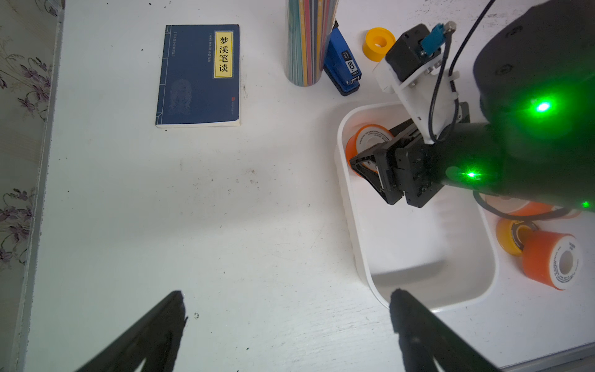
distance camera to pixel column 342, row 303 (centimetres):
28.1
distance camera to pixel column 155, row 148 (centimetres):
31.9
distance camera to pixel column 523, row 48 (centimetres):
11.6
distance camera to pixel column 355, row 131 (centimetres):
30.3
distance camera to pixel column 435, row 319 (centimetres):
7.3
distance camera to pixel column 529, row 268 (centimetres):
28.9
